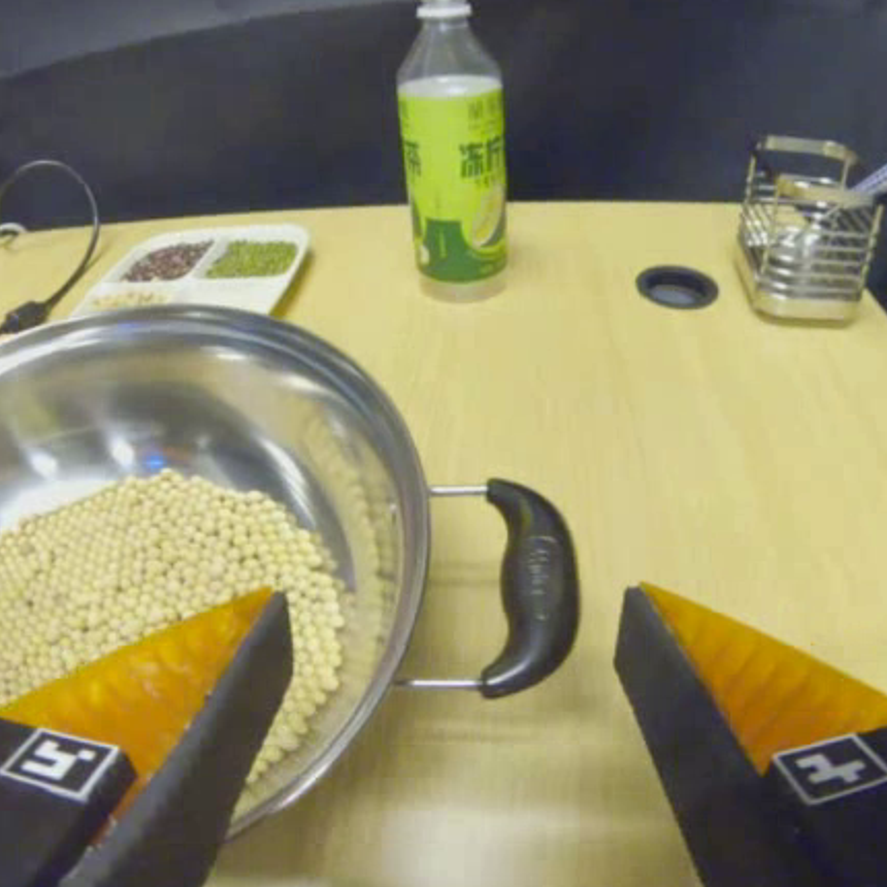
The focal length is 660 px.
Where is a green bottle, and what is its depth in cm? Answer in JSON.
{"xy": [452, 81], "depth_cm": 34.5}
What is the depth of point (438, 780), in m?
0.173
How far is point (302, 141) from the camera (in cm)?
64.4
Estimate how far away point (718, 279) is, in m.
0.442
